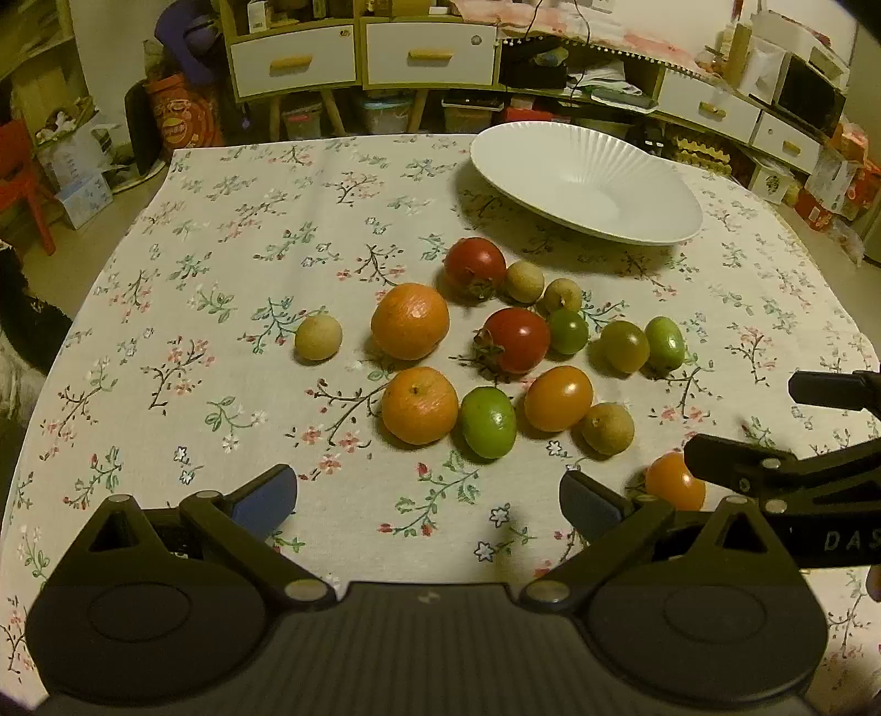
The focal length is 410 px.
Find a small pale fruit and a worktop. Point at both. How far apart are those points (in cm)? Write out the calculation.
Small pale fruit: at (318, 337), depth ≈ 21.7 cm
Worktop: at (221, 309), depth ≈ 25.1 cm
Offset in the image plane ≈ 8.5 cm
Depth offset = 25.1 - 21.7 = 3.4 cm
Distance = √(offset in the image plane² + depth offset²) = √(8.5² + 3.4²) = 9.2 cm
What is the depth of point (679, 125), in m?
1.046
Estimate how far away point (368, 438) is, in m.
0.205
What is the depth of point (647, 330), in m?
0.225
